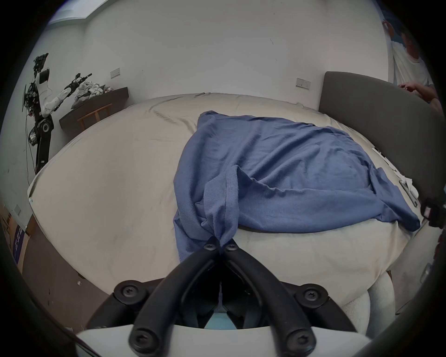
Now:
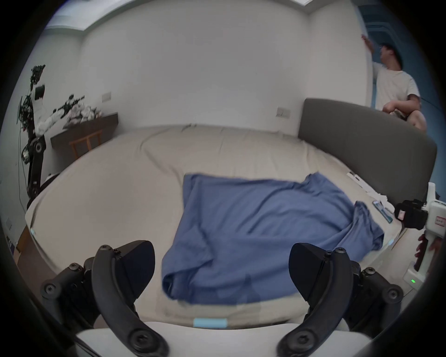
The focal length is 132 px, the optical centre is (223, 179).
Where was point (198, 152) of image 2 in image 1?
[212, 109]
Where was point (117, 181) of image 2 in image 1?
[119, 136]
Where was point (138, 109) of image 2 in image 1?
[148, 81]
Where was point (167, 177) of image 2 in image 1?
[175, 126]
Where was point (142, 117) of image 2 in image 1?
[153, 89]
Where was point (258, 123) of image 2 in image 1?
[276, 93]
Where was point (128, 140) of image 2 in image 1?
[137, 107]
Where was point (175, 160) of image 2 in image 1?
[186, 115]
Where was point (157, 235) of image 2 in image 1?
[150, 178]
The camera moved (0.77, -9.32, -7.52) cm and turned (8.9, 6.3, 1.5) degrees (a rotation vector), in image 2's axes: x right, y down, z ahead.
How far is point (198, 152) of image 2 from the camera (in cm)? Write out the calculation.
Match in image 1: (212, 109)
Lens distortion: too large to triangulate
Depth ≈ 66.9 cm
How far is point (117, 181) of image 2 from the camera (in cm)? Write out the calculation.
Match in image 1: (119, 136)
Lens distortion: too large to triangulate
Depth ≈ 40.5 cm
